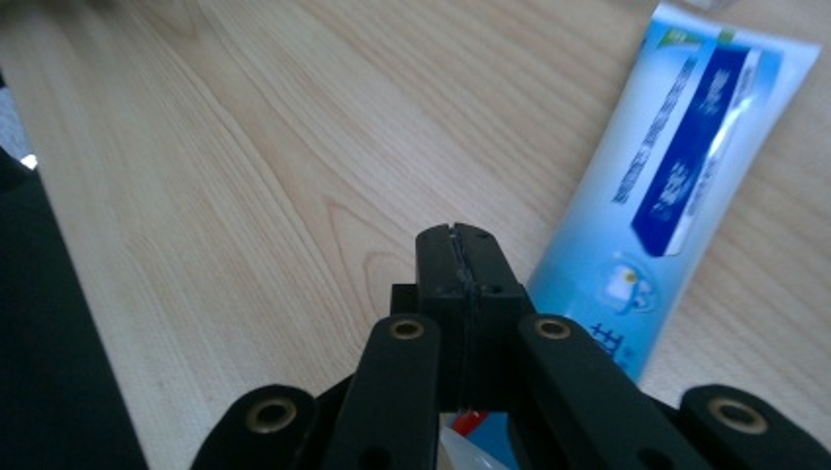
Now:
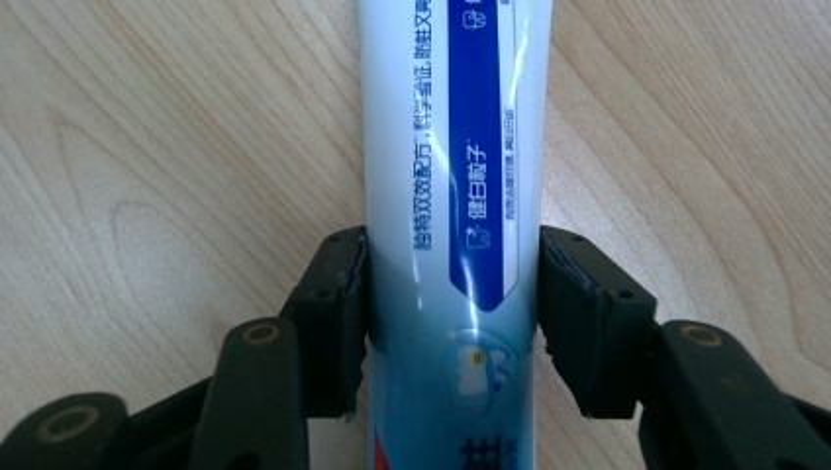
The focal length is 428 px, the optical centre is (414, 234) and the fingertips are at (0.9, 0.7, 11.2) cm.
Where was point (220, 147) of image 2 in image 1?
[444, 212]
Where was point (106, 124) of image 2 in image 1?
[363, 204]
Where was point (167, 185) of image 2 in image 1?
[405, 239]
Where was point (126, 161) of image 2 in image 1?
[376, 226]
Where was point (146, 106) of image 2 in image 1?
[391, 191]
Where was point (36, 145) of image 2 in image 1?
[315, 221]
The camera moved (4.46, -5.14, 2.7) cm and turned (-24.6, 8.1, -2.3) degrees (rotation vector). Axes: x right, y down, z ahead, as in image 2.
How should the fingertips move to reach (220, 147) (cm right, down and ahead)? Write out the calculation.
Same point in image 1: (444, 212)
Lens distortion: small
Corrected for the turn = (444, 212) rotated by (24.6, -8.1, 2.3) degrees = (387, 11)
Shift in x = 387 − 220 = 167 px
Pixels from centre = 387 − 414 = -27 px
Depth = (focal length × move right − pixels from centre × move ahead) / shift = (428 × 4.46 − (-27) × 2.7) / 167 = (1908.88 − (-72.9)) / 167 = 1981.78 / 167 = 11.9 cm
Right of the camera = (x − centre x) × depth / focal length = (220 − 414) × 11.9 / 428 = -5.4 cm
Down from the camera = (y − centre y) × depth / focal length = (147 − 234) × 11.9 / 428 = -2.4 cm
From the fingertips = (right, down, depth) − fingertips = (-5.4, -2.4, 11.9) − (0.9, 0.7, 11.2) = (-6.3, -3.1, 0.7) cm
Between the fingers? no
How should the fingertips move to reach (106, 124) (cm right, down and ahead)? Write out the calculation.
Same point in image 1: (363, 204)
Lens distortion: small
Corrected for the turn = (363, 204) rotated by (24.6, -8.1, 2.3) degrees = (293, -8)
Shift in x = 293 − 106 = 187 px
Pixels from centre = 293 − 414 = -121 px
Depth = (focal length × move right − pixels from centre × move ahead) / shift = (428 × 4.46 − (-121) × 2.7) / 187 = (1908.88 − (-326.7)) / 187 = 2235.58 / 187 = 12.0 cm
Right of the camera = (x − centre x) × depth / focal length = (106 − 414) × 12.0 / 428 = -8.6 cm
Down from the camera = (y − centre y) × depth / focal length = (124 − 234) × 12.0 / 428 = -3.1 cm
From the fingertips = (right, down, depth) − fingertips = (-8.6, -3.1, 12.0) − (0.9, 0.7, 11.2) = (-9.5, -3.8, 0.8) cm
Between the fingers? no
